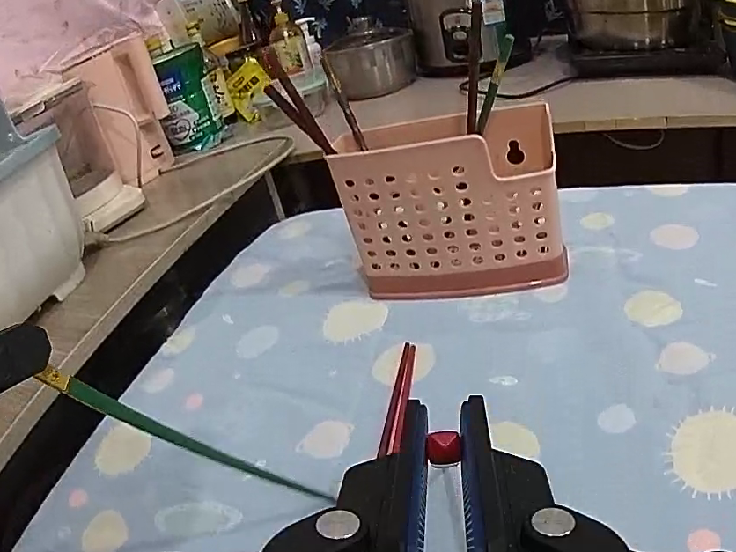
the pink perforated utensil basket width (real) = 0.180 meters
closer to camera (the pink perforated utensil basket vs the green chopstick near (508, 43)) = the green chopstick
